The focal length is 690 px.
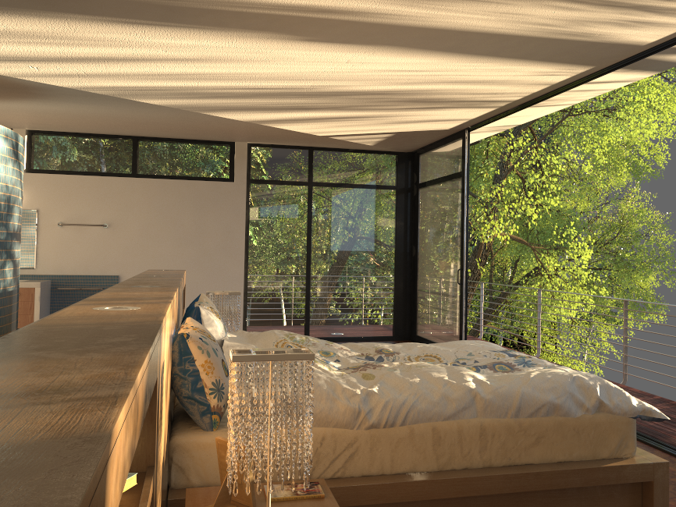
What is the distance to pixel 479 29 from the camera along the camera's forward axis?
3267 mm

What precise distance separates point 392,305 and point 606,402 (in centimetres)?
605

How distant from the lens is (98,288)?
8128mm

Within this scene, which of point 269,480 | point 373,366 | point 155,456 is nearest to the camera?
point 155,456

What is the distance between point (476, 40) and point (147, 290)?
2.03 metres

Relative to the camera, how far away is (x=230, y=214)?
8.52 metres

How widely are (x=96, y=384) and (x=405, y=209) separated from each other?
322 inches

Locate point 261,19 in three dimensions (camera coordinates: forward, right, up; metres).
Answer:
(2.76, -0.30, 0.94)

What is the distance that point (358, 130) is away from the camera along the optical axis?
6.38 metres

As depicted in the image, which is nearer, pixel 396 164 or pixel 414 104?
pixel 414 104

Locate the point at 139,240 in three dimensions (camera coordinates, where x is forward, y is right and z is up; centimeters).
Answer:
(832, -232, 16)

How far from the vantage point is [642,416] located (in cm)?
304

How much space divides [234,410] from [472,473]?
4.04ft

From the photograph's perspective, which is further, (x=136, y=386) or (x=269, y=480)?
(x=269, y=480)

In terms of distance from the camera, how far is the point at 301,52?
334 centimetres

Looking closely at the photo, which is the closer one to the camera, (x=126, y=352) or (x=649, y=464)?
(x=126, y=352)

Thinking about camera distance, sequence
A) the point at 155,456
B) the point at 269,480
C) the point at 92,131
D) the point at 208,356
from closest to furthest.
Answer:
1. the point at 155,456
2. the point at 269,480
3. the point at 208,356
4. the point at 92,131

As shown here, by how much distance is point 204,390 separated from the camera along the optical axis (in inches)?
108

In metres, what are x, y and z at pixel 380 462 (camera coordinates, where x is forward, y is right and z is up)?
(2.79, 0.17, -0.84)

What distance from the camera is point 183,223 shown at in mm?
8410

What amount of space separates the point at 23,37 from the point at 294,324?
252 inches

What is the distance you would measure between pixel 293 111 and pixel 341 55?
1.52m

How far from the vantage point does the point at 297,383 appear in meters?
2.09
